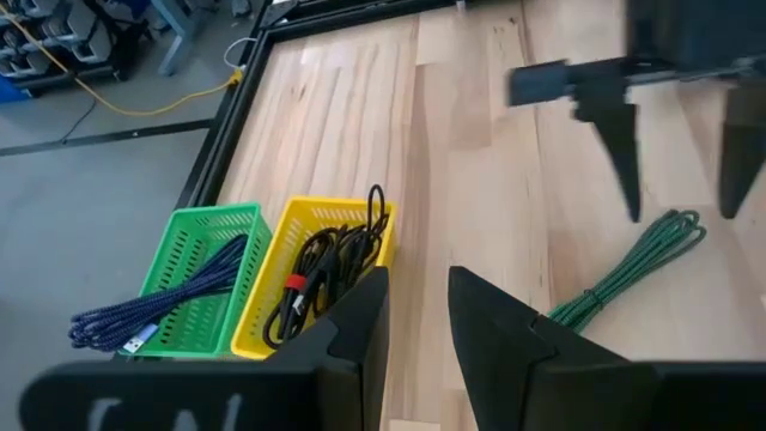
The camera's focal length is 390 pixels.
gap fingertips the green basket @ (198, 327) = 36 centimeters
fingertips to the yellow basket @ (312, 214) = 29 centimeters
